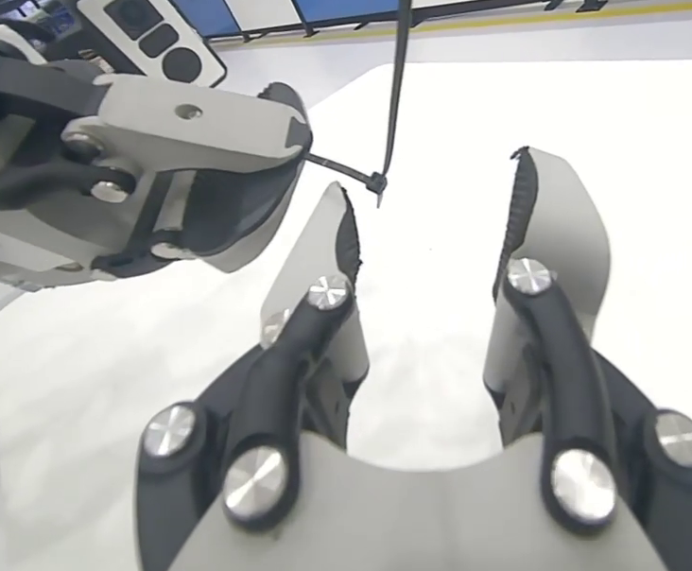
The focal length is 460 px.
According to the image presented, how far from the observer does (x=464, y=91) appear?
0.461 metres

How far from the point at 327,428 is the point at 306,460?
0.043 feet

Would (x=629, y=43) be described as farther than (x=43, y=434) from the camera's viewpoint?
Yes

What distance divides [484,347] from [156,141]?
0.195 meters

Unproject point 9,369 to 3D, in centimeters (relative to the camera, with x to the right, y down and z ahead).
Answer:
(-27.1, 6.1, 44.4)

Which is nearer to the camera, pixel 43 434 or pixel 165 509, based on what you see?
pixel 165 509

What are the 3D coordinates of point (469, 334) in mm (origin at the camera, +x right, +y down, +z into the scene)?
(77, 27, 253)

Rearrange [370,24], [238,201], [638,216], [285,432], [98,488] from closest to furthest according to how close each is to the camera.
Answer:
1. [285,432]
2. [238,201]
3. [638,216]
4. [98,488]
5. [370,24]

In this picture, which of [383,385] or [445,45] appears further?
[445,45]

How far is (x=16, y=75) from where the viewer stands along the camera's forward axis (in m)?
0.113

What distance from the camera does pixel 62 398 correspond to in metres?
0.383

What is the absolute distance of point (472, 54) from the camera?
6.603 ft

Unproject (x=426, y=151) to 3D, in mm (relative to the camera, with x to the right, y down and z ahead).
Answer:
(86, -135, 404)

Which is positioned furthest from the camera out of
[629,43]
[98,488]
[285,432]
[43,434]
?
[629,43]

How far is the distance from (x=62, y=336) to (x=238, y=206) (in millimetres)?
390

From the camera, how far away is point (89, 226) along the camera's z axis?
14.7 cm

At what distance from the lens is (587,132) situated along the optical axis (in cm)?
31.5

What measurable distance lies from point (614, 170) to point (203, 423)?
316 mm

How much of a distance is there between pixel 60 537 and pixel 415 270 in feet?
0.797

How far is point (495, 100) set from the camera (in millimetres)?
416

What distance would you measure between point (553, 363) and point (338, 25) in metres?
3.824

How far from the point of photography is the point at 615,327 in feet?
0.693

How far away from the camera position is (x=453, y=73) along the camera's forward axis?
51.2 centimetres
